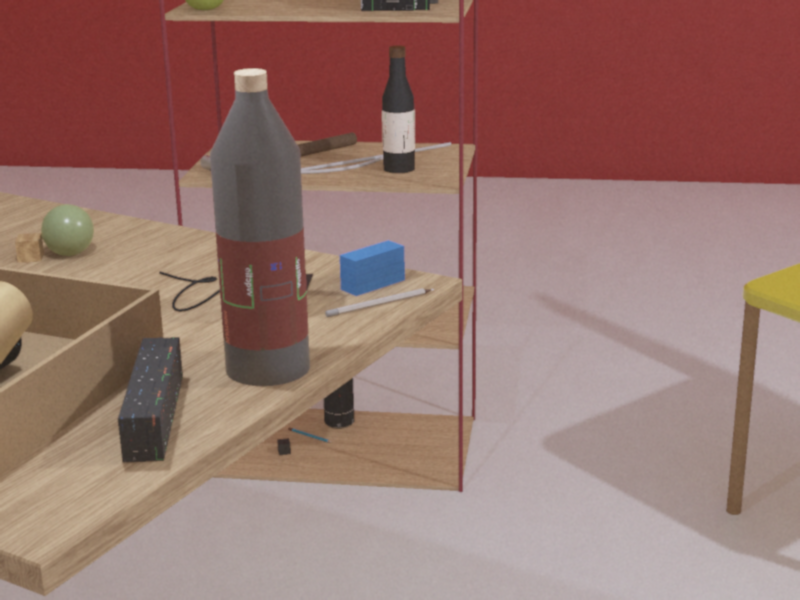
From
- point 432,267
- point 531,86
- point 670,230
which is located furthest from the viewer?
point 531,86

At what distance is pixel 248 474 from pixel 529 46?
7.391 ft

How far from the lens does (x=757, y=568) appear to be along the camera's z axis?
7.501 feet

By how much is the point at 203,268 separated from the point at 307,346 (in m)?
0.347

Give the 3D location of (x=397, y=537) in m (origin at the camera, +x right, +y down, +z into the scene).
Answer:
(-0.005, 0.441, 2.399)

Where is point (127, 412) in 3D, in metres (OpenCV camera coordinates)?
(-0.244, 0.101, 1.159)

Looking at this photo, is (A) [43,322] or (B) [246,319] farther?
(A) [43,322]

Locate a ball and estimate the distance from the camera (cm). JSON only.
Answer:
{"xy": [67, 230], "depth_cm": 164.2}

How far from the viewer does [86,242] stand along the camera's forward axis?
166.4 centimetres

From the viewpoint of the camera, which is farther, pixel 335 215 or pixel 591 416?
pixel 335 215

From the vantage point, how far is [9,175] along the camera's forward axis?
4.669 m

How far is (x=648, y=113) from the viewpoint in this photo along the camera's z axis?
4390 millimetres

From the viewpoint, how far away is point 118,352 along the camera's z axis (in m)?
1.301

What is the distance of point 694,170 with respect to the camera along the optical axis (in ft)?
14.573

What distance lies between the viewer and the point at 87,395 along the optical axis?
1260 millimetres

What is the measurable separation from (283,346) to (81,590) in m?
1.151

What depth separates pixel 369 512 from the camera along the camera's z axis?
8.143 ft

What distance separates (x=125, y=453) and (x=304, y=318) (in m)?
0.244
